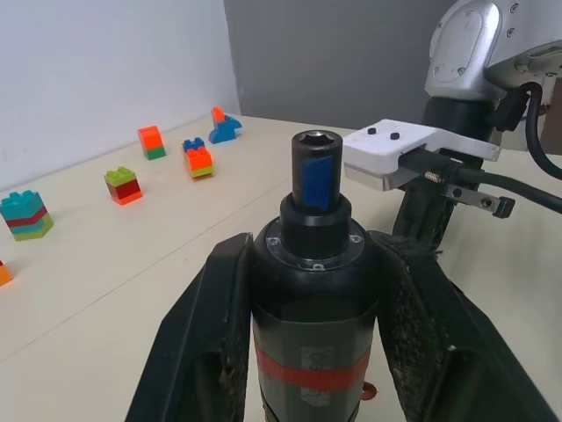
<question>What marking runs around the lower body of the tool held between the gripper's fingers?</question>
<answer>A red band runs around the lower part of its grey body.</answer>
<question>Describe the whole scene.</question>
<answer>A robot gripper's dark fingers hold an upright black and grey tool over a pale tabletop. Several small stacks of colourful toy bricks sit on the table to the left, and part of a white and black robot arm with cables is on the right. A white wall and a grey surface are in the background.</answer>
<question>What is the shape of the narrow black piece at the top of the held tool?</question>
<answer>It is cylindrical, like a short upright tube.</answer>
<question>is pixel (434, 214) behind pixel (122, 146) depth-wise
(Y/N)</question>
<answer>N</answer>
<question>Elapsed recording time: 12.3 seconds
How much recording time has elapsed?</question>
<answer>The elapsed recording time is 12.3 seconds.</answer>
